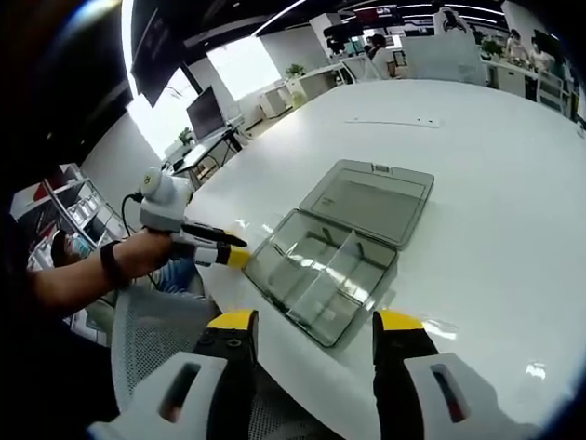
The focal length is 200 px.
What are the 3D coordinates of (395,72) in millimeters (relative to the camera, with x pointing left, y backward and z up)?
(-1121, -1528, 1714)

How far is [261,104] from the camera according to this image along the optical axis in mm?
4216

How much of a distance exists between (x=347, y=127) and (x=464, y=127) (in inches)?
13.09

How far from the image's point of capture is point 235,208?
0.470 metres

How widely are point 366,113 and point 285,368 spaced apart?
680 millimetres

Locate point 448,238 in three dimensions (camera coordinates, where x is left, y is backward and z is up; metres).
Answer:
(-0.190, -0.184, -0.022)

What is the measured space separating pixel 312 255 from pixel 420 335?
209 millimetres

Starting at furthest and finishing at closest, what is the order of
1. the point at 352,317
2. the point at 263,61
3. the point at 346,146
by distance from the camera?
the point at 263,61 > the point at 346,146 > the point at 352,317

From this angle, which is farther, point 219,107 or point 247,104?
point 247,104

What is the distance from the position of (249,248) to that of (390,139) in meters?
0.381

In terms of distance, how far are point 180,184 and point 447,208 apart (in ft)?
1.183

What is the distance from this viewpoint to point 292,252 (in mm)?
291

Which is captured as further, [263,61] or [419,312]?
[263,61]

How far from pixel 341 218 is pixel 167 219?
225 millimetres

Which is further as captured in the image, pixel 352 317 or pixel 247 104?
pixel 247 104

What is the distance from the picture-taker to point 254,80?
3937mm

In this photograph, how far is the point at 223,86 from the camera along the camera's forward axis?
3644 millimetres

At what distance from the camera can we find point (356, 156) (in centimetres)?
38.7

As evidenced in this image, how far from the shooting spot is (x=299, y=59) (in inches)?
163.09

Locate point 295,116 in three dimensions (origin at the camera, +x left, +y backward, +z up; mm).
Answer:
(-3, -847, 494)

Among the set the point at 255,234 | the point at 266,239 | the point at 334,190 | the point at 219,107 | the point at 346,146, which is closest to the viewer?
the point at 266,239

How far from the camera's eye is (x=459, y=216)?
0.192m

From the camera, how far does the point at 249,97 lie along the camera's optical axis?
13.380 ft
